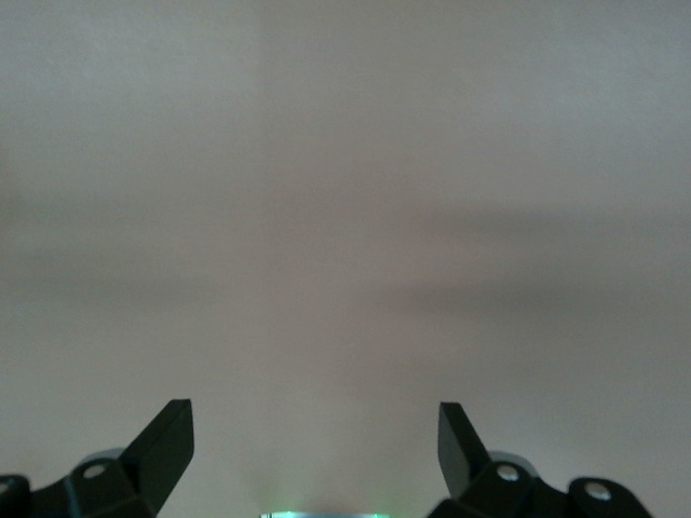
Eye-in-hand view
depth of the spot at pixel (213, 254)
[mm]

483mm

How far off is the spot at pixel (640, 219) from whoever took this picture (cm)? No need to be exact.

48cm

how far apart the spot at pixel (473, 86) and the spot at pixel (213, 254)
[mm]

338mm

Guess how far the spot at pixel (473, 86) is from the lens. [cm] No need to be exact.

43cm

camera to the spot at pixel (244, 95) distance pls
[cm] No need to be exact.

43cm

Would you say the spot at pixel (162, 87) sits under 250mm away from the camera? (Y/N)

N

